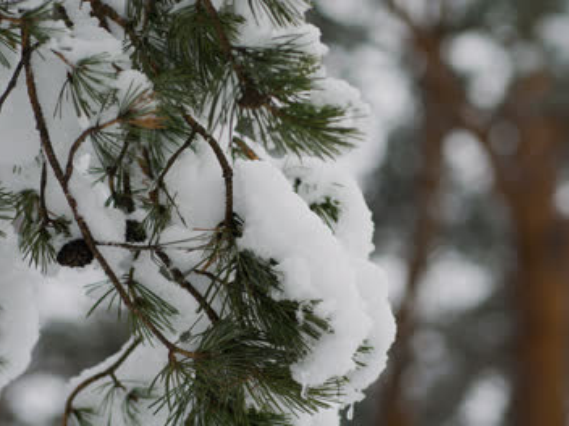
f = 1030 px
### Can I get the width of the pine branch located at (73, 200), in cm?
0.8

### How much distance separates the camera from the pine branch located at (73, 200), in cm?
118.6

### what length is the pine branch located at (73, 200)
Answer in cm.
41.0

